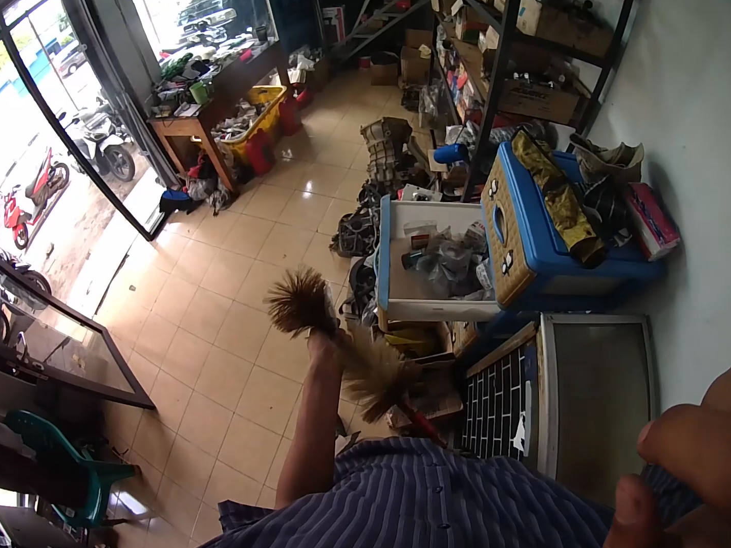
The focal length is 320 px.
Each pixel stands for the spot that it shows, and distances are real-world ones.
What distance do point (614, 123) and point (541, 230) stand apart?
66.4 centimetres

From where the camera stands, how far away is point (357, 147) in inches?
95.91

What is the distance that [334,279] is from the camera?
1.903 meters

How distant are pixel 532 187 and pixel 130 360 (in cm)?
249.3

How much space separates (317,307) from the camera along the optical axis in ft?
1.877

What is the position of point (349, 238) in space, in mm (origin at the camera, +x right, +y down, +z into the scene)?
(-99, -218, 1916)

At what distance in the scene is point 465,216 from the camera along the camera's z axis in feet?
3.505

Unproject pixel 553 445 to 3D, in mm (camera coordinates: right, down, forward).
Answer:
(402, 366, 509)

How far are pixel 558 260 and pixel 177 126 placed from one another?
2212mm

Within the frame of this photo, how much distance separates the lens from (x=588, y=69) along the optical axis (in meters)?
0.853

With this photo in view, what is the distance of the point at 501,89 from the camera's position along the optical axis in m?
0.858

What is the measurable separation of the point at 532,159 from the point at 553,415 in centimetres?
60.3

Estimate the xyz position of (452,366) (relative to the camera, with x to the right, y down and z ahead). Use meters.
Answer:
(0.400, 0.427, 1.374)

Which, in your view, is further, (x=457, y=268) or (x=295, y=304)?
(x=457, y=268)

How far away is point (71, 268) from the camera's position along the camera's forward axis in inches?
106.68

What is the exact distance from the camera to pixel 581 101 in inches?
31.75

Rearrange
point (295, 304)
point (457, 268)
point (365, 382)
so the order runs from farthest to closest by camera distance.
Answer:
point (457, 268) > point (295, 304) > point (365, 382)

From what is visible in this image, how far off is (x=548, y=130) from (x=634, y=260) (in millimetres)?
911

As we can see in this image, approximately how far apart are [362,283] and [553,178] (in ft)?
3.803

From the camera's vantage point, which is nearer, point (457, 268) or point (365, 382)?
point (365, 382)

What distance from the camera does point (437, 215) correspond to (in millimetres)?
1072

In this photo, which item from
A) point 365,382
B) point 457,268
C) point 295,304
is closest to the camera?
point 365,382
